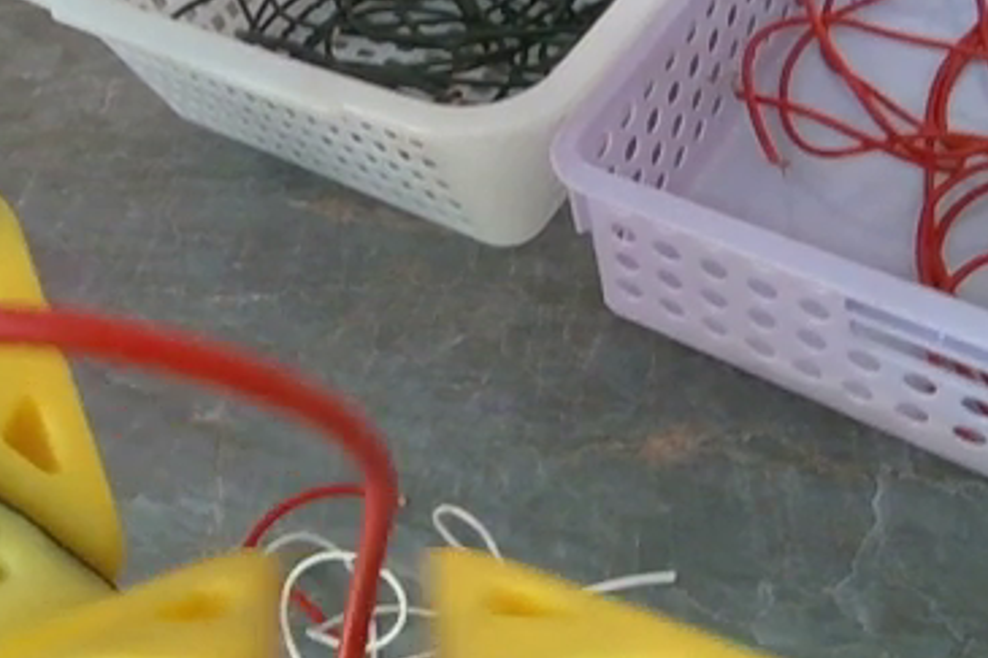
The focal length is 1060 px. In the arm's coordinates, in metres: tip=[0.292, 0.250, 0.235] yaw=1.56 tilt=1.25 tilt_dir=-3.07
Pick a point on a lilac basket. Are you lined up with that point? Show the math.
Lilac basket: pixel (772, 266)
Spot straight below the gripper: below the picture
Gap right in the picture: about 0.077 m
Gap up in the picture: about 0.139 m
Picture right, in the arm's axes = (cos(yaw), sin(yaw)) = (cos(1.56), sin(1.56)) = (0.011, 1.000)
Picture up, in the arm's axes = (-sin(yaw), cos(yaw)) = (-1.000, 0.011)
Move = gap right * picture right + gap up * picture up = 0.077 * (0.011, 1.000) + 0.139 * (-1.000, 0.011) = (-0.138, 0.079) m
Target = tip + move = (0.292, 0.250) + (-0.138, 0.079) = (0.154, 0.329) m
Distance to move = sqrt((-0.138)^2 + 0.079^2) = 0.159 m
Lined up (within 0.02 m)? 0.159 >= 0.02, so no
